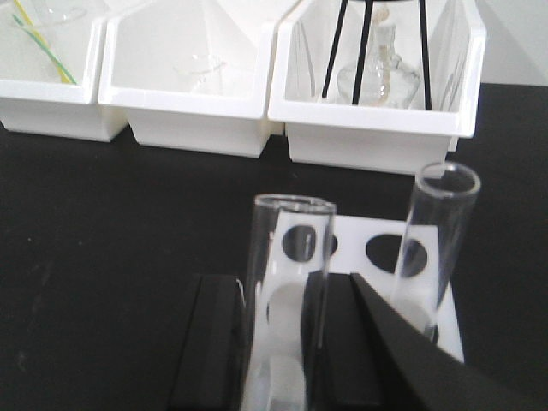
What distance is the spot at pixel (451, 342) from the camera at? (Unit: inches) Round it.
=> ~8 inches
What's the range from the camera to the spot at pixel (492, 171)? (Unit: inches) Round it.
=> ~14 inches
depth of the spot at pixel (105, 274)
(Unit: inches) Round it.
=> ~11 inches
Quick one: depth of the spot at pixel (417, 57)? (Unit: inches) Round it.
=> ~17 inches
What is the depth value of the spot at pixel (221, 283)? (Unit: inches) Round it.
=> ~4 inches
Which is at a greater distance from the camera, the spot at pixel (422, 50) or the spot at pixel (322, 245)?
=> the spot at pixel (422, 50)
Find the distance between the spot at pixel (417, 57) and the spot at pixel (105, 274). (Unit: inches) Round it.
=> ~14 inches
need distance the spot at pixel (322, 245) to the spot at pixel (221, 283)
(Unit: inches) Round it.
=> ~1 inch
